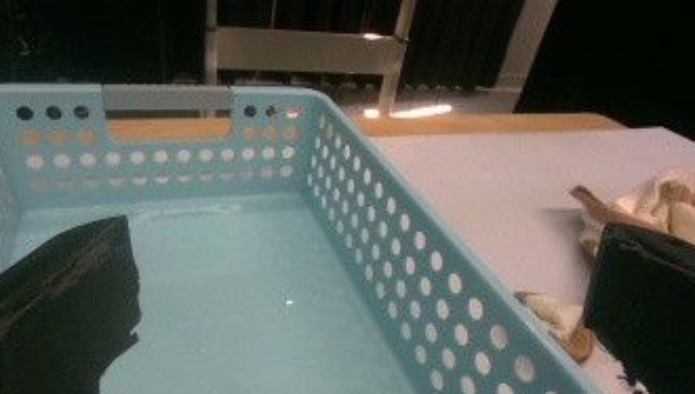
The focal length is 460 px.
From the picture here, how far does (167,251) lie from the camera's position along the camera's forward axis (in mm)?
281

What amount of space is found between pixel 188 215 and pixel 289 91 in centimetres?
11.3

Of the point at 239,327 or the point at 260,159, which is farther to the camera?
the point at 260,159

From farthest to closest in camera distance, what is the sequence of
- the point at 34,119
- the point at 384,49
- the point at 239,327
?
the point at 384,49 → the point at 34,119 → the point at 239,327

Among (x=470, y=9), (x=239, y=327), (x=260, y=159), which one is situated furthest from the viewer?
(x=470, y=9)

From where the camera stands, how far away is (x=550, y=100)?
5.227 ft

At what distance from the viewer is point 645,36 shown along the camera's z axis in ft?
4.176

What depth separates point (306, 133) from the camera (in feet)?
1.105

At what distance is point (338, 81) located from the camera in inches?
94.09

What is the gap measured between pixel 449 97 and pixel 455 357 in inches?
98.85

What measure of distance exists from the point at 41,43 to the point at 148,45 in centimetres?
36.6

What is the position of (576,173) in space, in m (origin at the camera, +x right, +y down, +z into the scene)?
(0.238, -0.024, 0.496)

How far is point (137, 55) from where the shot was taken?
5.175ft

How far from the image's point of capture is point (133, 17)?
151.4 centimetres

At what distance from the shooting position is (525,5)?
8.753 ft

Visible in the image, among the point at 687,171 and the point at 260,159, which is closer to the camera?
the point at 260,159

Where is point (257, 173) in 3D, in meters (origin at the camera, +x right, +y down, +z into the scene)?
(-0.068, -0.017, 0.341)

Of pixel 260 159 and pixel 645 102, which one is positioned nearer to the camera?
pixel 260 159

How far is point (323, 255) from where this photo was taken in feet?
0.994

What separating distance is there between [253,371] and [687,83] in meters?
1.339

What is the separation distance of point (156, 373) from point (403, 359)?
0.403 feet

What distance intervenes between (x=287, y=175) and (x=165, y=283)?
12.8 centimetres

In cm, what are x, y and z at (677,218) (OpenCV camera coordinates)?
(26.0, 1.7, 37.7)
